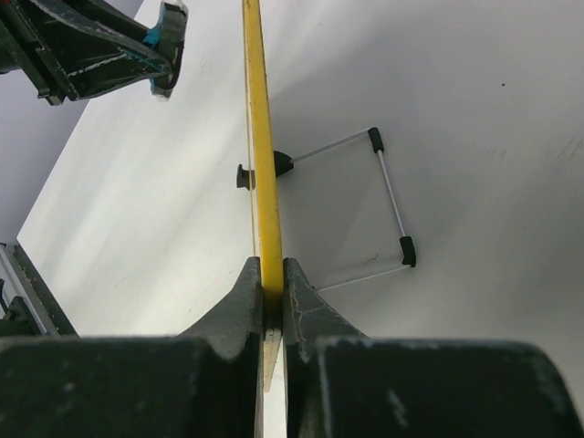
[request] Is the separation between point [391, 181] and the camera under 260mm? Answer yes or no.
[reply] no
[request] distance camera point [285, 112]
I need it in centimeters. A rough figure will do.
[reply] Close to 49cm.
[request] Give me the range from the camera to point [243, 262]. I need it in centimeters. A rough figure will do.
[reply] Looks like 45cm.
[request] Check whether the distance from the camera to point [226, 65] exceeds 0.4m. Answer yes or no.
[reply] yes
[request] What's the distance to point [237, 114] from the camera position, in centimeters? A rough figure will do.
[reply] 54cm or so.
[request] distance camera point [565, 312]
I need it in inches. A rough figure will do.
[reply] Around 11in.
